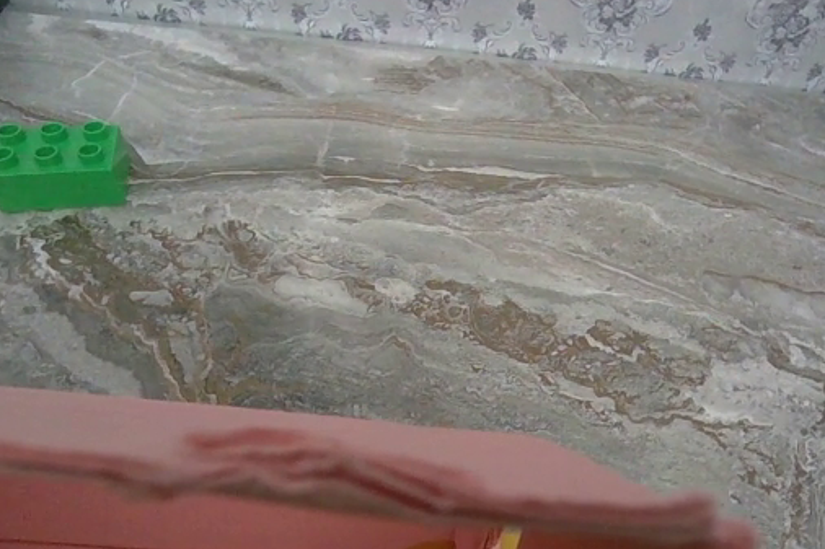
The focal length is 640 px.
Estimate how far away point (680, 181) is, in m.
0.329
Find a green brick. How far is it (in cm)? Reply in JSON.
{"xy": [51, 165], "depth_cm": 25.5}
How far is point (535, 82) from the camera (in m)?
0.373
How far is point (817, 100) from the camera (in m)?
0.398
